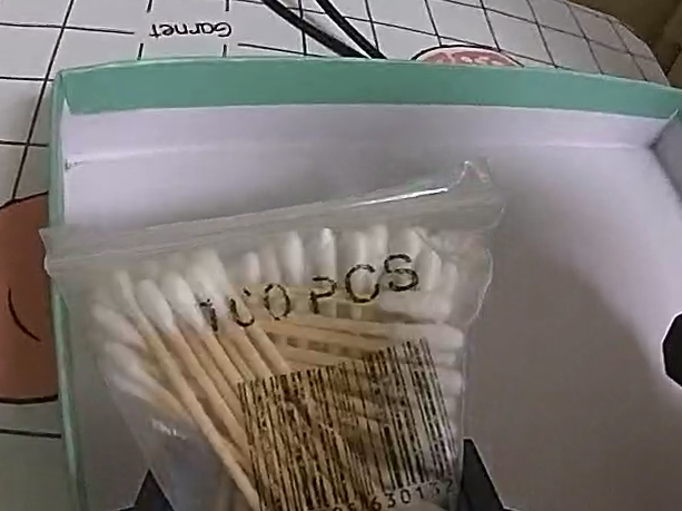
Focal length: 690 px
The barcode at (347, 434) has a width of 3.2 cm.
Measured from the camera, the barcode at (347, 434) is 10.7 cm away.
